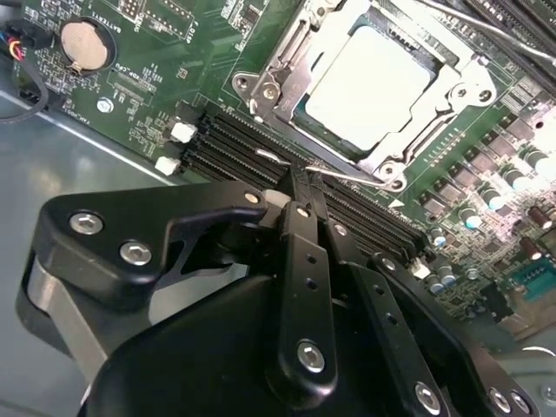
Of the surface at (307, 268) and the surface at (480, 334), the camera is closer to the surface at (307, 268).
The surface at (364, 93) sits 0.148 m from the camera.
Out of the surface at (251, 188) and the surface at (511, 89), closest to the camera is the surface at (251, 188).
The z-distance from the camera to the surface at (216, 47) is 0.150 m.
